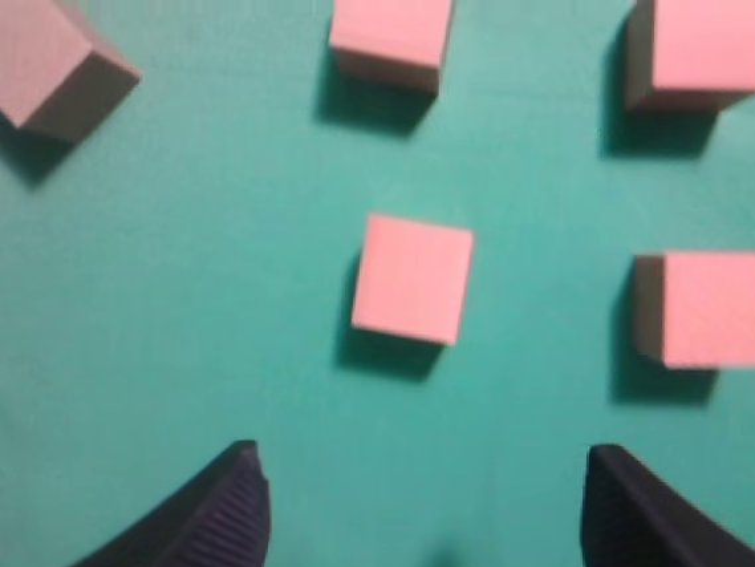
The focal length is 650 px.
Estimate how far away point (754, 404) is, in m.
0.213
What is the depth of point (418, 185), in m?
0.208
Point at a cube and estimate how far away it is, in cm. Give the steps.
Position in the image: (413, 279)
Opposite edges: (402, 336), (423, 223)
Size in the image = sqrt((423 - 402)**2 + (336 - 223)**2) = 115 px
Real size ~ 3.3 cm
Distance from the camera = focal length * real size / size in the image = 650 * 3.3 / 115 = 18.7 cm
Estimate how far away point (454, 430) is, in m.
0.213
